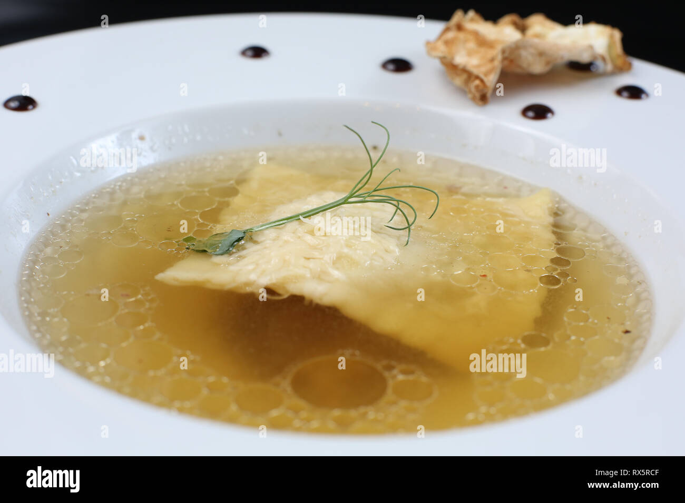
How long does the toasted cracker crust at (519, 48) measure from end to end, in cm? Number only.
5
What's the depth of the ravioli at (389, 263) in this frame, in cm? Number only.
23
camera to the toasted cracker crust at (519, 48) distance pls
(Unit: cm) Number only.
28
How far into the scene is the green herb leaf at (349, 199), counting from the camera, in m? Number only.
0.25
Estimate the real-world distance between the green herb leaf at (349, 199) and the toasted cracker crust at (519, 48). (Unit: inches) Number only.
3
